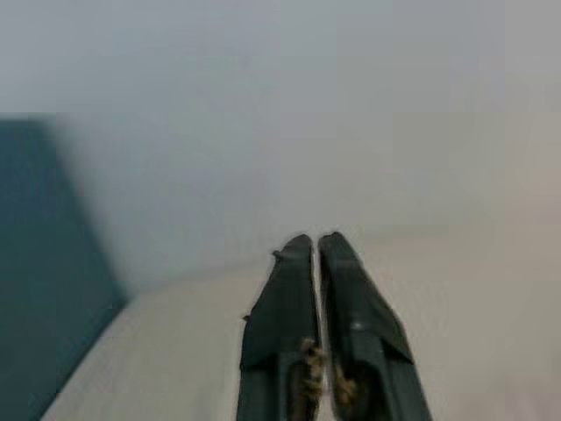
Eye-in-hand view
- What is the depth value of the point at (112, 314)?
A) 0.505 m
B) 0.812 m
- B
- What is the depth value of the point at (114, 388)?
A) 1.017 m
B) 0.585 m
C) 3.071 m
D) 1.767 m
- B
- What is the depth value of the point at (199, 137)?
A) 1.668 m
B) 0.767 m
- B
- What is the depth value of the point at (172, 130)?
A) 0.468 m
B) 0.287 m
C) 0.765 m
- C
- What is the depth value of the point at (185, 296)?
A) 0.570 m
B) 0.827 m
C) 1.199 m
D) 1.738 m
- B
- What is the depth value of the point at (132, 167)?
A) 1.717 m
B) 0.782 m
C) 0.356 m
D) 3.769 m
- B
